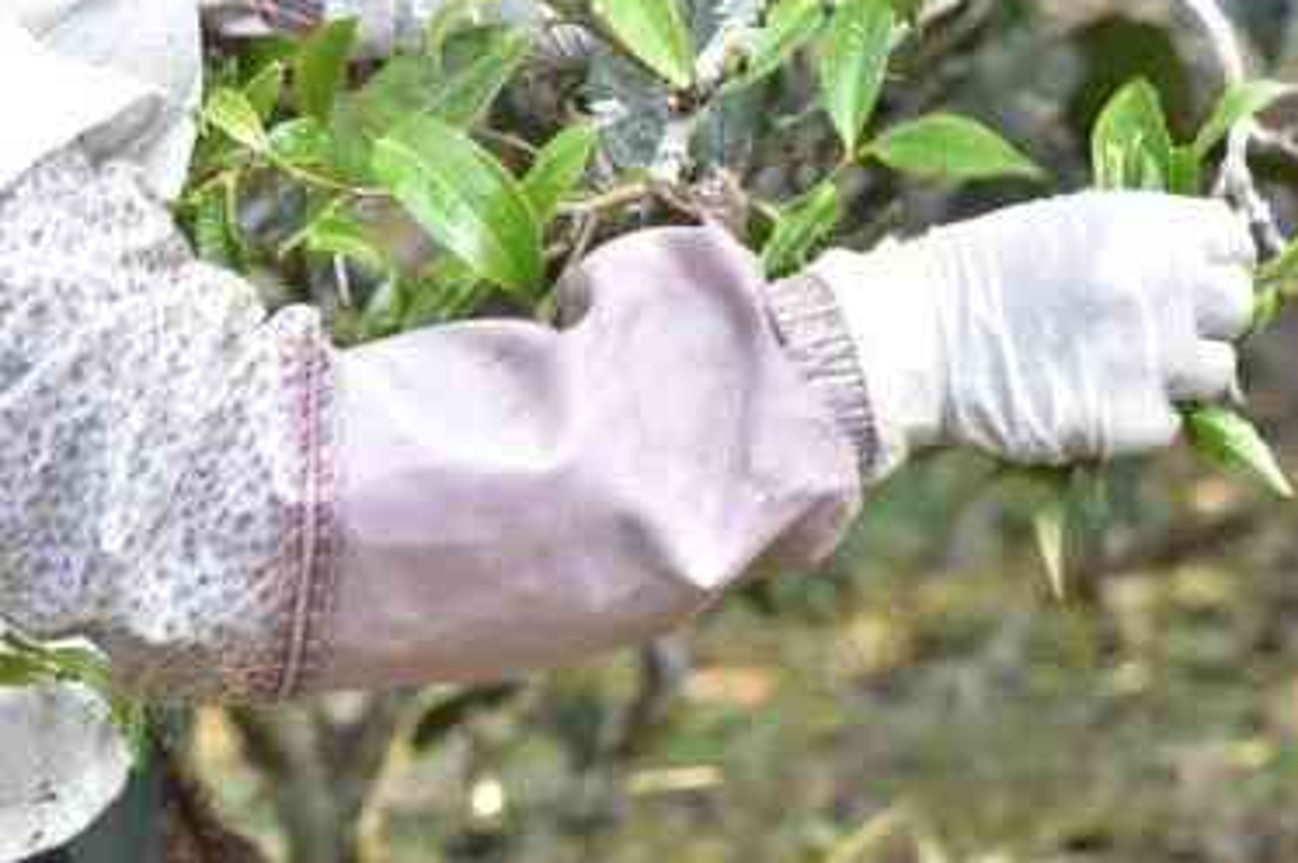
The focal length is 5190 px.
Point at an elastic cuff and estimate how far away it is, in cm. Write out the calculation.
Pixel: (826, 363)
Opposite edges: (788, 280), (878, 471)
Size in the image = sqrt((878 - 788)^2 + (471 - 280)^2) = 211 px
Real size: about 7.1 cm
Distance = focal length * real size / size in the image = 5190 * 7.1 / 211 = 174.6 cm
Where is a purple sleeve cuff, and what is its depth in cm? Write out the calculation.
Pixel: (575, 468)
Opposite edges: (339, 586), (819, 335)
Size in the image = sqrt((819 - 339)^2 + (586 - 335)^2) = 542 px
Real size: about 17.8 cm
Distance = focal length * real size / size in the image = 5190 * 17.8 / 542 = 170.4 cm
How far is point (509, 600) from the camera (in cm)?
169.7
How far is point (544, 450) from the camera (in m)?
1.690
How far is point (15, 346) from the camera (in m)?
1.647
